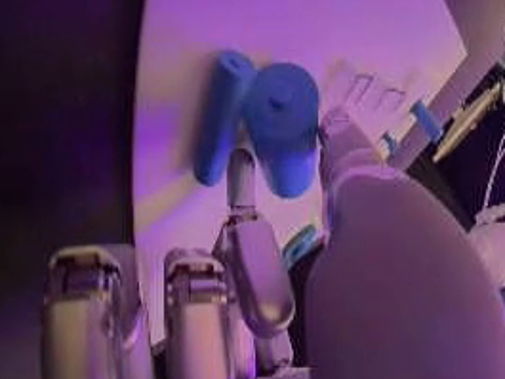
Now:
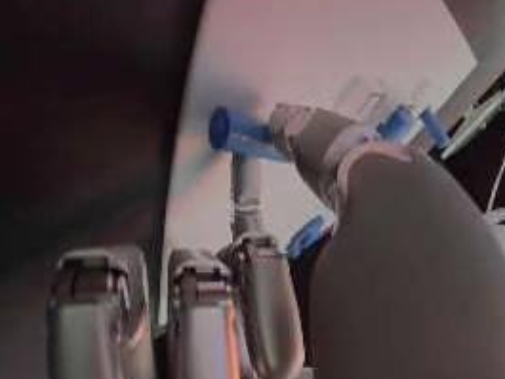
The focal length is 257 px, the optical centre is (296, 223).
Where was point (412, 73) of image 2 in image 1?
[401, 58]
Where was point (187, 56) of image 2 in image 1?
[139, 28]
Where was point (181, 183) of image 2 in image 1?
[146, 182]
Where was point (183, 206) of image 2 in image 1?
[151, 210]
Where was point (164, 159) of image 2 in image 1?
[124, 153]
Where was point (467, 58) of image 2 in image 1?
[457, 46]
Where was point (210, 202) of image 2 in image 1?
[182, 205]
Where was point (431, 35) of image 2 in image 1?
[419, 15]
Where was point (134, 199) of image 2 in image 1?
[94, 201]
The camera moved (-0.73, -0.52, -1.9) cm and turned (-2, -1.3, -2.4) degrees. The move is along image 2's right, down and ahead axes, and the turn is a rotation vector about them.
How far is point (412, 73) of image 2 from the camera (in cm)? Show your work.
In image 1: (401, 58)
Lens distortion: too large to triangulate
Estimated depth ≈ 19.5 cm
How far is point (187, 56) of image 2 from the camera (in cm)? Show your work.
In image 1: (139, 28)
Lens distortion: too large to triangulate
Estimated depth ≈ 8.4 cm
